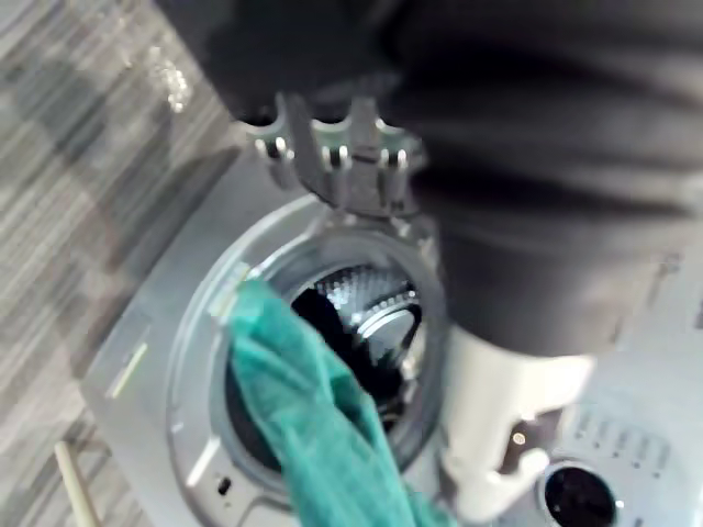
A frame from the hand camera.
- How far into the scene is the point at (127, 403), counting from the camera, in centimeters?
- Close to 50 centimeters.
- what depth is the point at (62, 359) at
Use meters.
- Its depth is about 0.58 meters.
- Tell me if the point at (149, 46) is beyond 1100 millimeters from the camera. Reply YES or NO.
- NO
